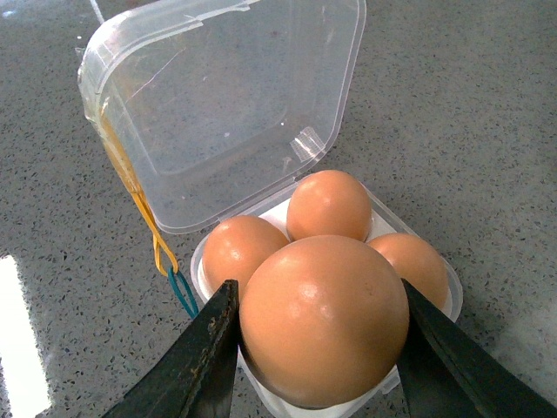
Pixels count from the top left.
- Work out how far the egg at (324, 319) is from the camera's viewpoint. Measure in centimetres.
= 7.4
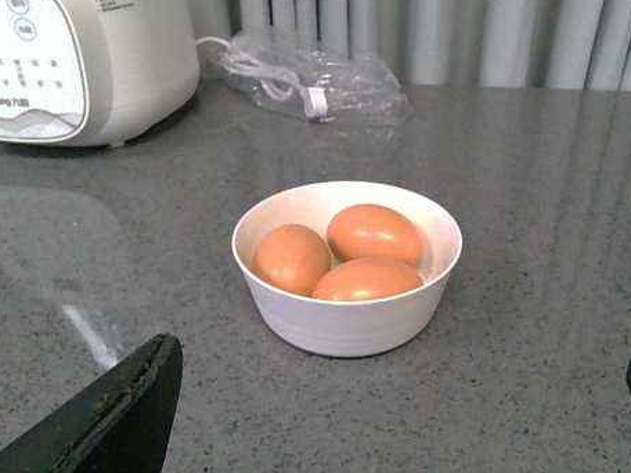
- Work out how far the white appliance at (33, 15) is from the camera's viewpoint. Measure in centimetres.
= 42.1
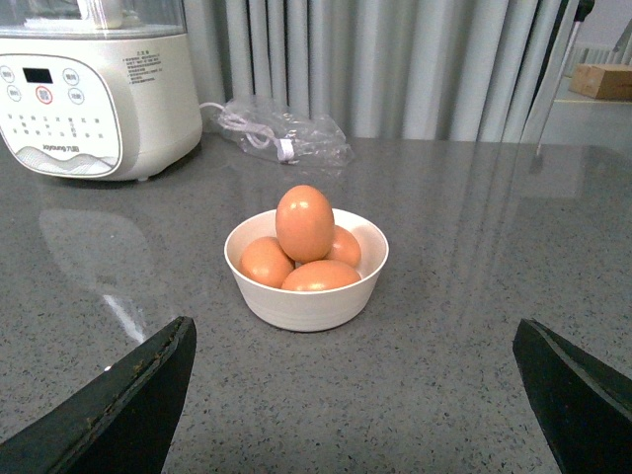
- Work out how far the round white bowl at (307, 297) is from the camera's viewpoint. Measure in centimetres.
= 24.1
